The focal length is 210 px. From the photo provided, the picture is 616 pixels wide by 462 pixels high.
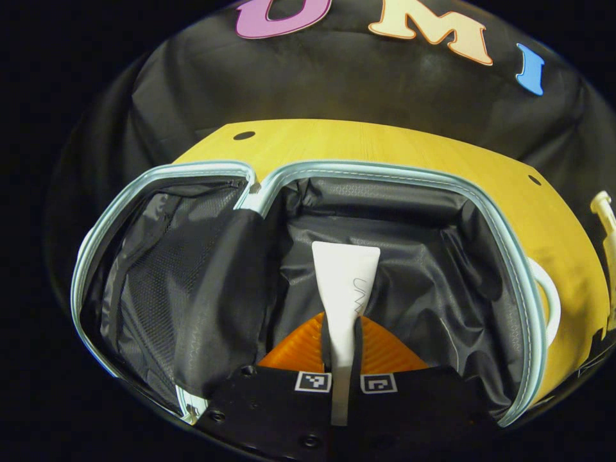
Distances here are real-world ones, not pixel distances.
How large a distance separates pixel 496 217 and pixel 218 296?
0.24m

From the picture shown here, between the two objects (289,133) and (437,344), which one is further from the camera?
(289,133)

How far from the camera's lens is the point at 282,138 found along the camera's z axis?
409 mm

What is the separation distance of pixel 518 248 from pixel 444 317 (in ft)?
0.33

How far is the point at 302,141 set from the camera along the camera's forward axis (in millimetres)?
393

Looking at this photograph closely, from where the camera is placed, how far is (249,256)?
5.75 inches

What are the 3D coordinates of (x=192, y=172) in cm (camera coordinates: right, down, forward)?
(-14.9, -8.2, 22.1)

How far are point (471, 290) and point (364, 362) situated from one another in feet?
0.49

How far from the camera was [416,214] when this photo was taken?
0.637ft

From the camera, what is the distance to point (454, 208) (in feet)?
0.58

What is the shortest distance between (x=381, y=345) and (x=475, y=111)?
67.0 cm

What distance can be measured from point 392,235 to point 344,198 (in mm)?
67

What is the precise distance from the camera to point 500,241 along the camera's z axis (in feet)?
0.41

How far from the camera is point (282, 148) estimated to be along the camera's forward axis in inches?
14.77

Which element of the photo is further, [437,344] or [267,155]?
[267,155]

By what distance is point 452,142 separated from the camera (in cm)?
40.2

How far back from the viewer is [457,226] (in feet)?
0.62

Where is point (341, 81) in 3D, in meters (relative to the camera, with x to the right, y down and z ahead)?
(0.057, -0.429, 0.384)

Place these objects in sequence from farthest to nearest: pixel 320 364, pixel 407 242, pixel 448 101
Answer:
pixel 448 101 → pixel 407 242 → pixel 320 364

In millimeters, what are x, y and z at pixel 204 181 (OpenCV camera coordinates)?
(-130, -68, 224)

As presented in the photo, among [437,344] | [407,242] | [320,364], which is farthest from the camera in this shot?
[407,242]

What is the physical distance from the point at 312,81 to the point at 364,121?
7.54 inches

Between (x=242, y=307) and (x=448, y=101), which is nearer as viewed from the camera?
(x=242, y=307)
